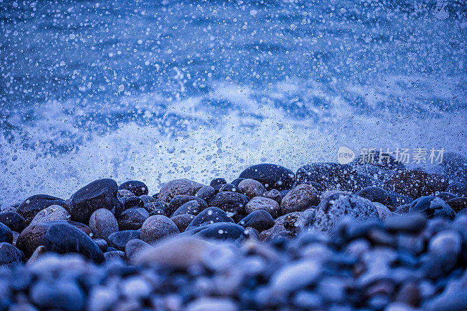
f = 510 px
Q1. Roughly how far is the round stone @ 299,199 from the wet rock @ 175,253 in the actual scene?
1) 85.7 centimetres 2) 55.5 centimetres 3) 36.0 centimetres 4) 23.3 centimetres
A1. 1)

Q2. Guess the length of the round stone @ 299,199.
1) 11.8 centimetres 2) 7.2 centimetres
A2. 1)

